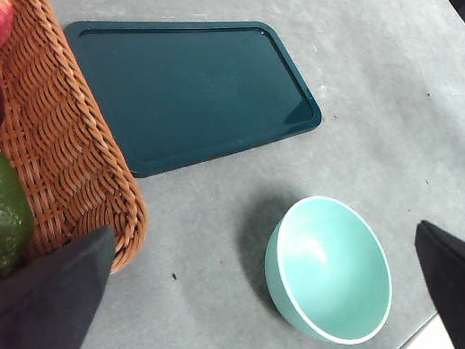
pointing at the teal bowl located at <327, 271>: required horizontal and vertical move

2.2 inches to the right and 7.2 inches down

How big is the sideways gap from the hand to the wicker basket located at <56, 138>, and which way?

6.1 inches to the left

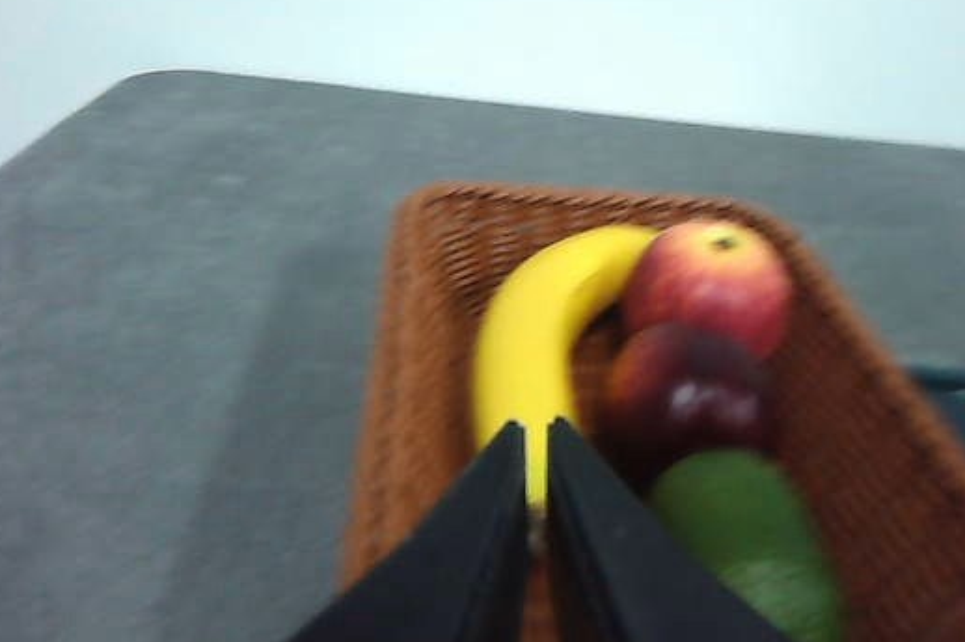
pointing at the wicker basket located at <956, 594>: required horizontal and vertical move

5.0 inches to the right and 4.8 inches down

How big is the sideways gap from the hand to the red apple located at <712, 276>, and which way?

2.7 inches to the right

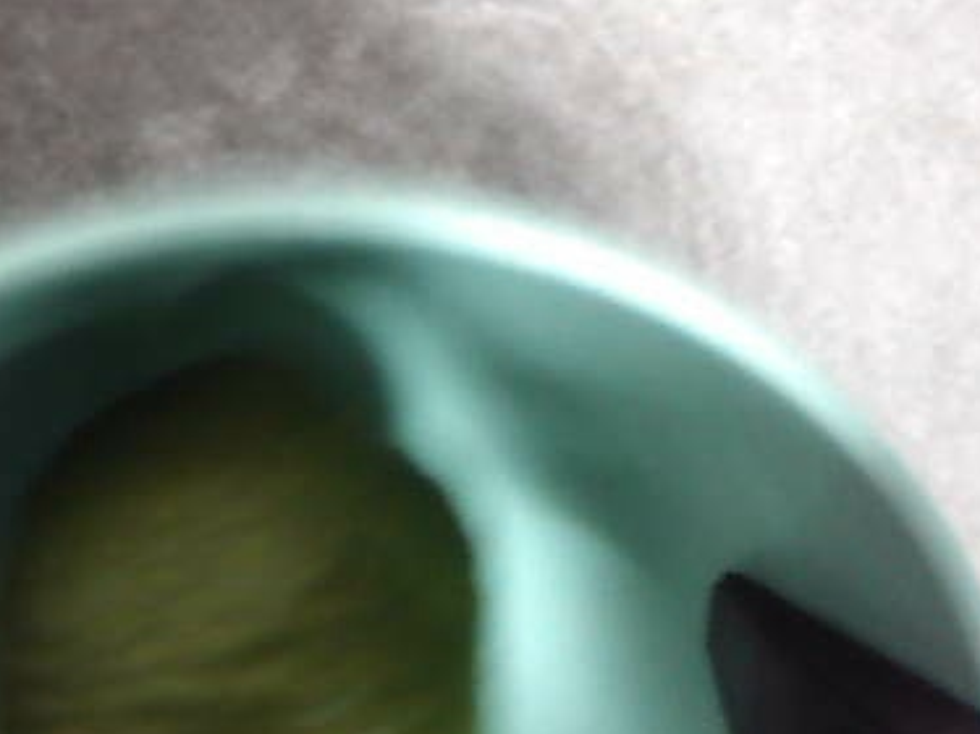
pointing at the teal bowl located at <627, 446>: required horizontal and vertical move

1.3 inches to the right and 0.5 inches up

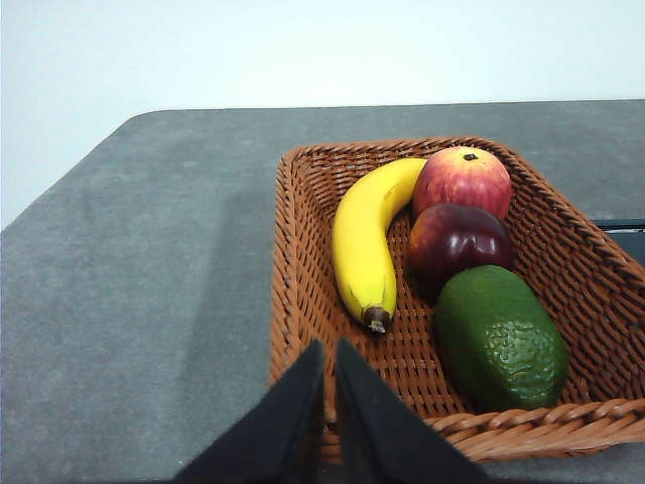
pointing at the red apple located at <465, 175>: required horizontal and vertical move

3.6 inches to the right and 0.1 inches up

